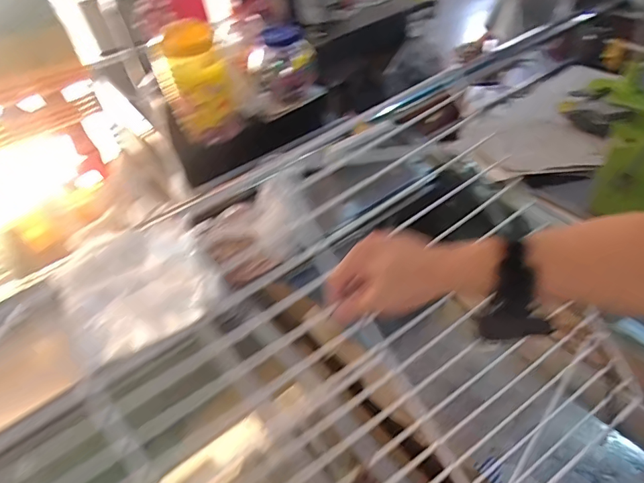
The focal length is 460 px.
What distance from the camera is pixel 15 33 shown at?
59.12 inches

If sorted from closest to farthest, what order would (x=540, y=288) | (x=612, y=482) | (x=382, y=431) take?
(x=540, y=288) < (x=382, y=431) < (x=612, y=482)

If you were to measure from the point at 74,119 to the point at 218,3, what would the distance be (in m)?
0.83

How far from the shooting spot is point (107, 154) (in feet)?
5.25

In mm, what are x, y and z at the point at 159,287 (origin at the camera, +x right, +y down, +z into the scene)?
(-308, 88, 914)

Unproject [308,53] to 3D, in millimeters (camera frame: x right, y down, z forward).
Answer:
(-32, -499, 1233)

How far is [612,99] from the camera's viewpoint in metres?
0.91

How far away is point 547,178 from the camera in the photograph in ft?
3.68

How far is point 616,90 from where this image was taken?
2.972 ft

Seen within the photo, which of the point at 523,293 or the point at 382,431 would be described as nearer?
the point at 523,293

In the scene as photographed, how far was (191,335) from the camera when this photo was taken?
2.854 ft

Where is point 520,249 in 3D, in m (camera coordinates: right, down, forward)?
(0.175, 0.007, 0.393)

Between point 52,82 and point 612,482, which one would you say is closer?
point 612,482

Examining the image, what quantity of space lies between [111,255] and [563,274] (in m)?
0.85

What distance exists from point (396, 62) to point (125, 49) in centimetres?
141.8

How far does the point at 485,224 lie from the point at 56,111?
4.670 ft

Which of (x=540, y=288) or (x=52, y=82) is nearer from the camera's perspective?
(x=540, y=288)

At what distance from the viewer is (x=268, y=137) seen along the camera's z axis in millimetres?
1507

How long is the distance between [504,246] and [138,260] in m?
0.77

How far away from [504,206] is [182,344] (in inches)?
29.82

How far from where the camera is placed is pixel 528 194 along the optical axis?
111.4 centimetres

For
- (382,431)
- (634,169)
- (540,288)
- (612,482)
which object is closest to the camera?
(540,288)

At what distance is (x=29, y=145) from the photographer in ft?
5.17
